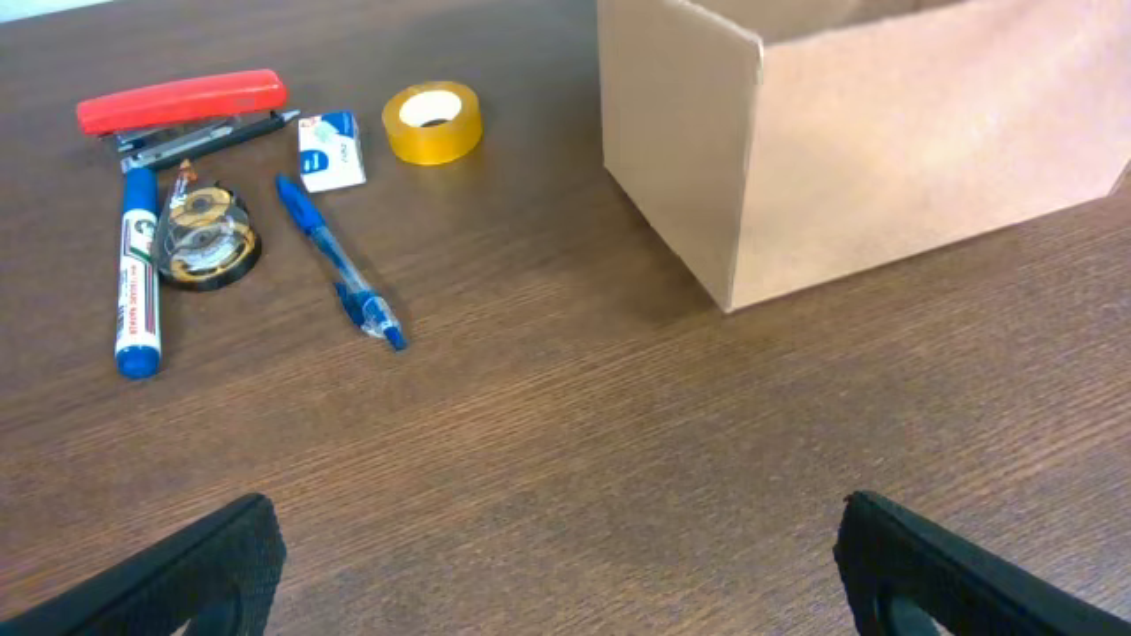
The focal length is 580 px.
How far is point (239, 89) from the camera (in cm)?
32.5
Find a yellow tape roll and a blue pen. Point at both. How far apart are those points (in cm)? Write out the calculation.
Yellow tape roll: at (433, 121), depth: about 32.0 cm
Blue pen: at (366, 308), depth: about 25.4 cm
Offset in the image plane: about 10.7 cm
Depth offset = 32.0 - 25.4 = 6.6 cm
Total distance = sqrt(offset in the image plane^2 + depth offset^2) = sqrt(10.7^2 + 6.6^2) = 12.6 cm
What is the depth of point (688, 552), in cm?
19.7
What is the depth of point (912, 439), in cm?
21.8
